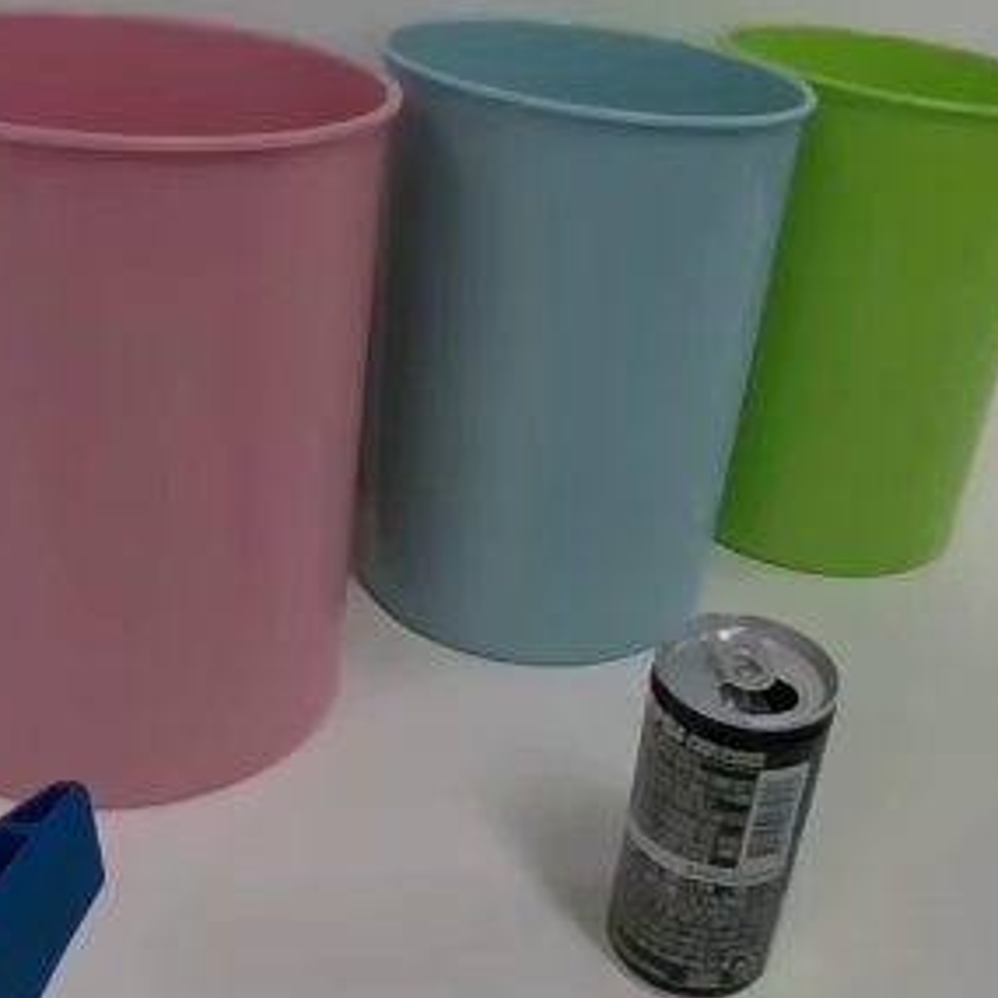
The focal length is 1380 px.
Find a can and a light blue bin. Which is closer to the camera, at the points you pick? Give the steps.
Can: pixel (733, 740), depth ≈ 36.4 cm
Light blue bin: pixel (572, 281), depth ≈ 47.6 cm
Comparison: 36.4 < 47.6
Answer: can
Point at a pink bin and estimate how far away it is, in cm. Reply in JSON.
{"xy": [117, 351], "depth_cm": 37.4}
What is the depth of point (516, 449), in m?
0.507
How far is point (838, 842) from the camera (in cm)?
47.3
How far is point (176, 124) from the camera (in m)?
0.495
